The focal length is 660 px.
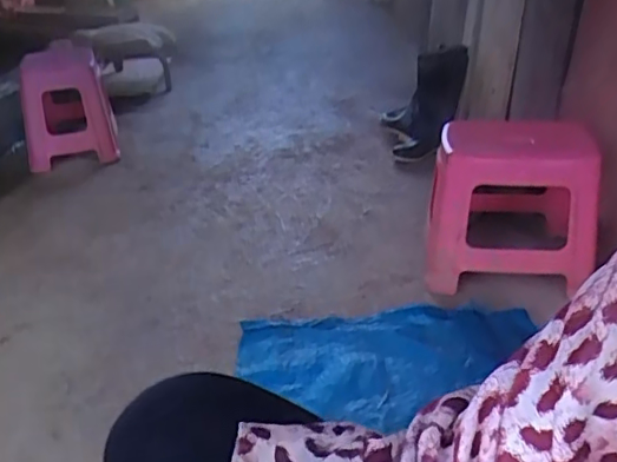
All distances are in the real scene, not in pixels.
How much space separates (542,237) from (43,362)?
1.120 m

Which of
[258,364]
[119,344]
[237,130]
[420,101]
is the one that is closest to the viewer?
[258,364]

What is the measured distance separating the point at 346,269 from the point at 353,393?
413 mm

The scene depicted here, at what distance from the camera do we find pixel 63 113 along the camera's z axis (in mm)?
2474

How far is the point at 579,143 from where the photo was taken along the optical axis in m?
1.273

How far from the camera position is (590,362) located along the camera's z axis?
27.2 centimetres

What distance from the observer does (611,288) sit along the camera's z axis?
0.269 meters

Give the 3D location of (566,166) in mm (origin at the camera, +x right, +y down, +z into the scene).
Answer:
(480, -119, 1229)

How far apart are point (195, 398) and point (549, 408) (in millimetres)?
242

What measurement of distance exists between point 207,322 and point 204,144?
933 millimetres

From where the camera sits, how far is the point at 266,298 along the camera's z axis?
4.695 feet

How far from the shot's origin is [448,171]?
1.300 meters

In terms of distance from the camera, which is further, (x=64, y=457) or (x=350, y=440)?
(x=64, y=457)

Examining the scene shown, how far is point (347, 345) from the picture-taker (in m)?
1.238

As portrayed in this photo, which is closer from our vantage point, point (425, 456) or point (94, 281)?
point (425, 456)

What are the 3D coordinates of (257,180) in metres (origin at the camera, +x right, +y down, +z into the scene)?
(-0.156, -0.154, 2.011)

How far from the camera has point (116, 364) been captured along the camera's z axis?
131.5 cm

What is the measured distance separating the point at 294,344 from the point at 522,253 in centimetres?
49.2

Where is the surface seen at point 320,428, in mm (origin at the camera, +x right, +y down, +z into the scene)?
(7, 115, 384)

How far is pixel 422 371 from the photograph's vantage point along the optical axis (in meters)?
1.190

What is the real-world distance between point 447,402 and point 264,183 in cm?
165.8

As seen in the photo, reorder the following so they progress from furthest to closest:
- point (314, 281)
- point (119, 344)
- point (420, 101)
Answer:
point (420, 101)
point (314, 281)
point (119, 344)

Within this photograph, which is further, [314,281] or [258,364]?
[314,281]
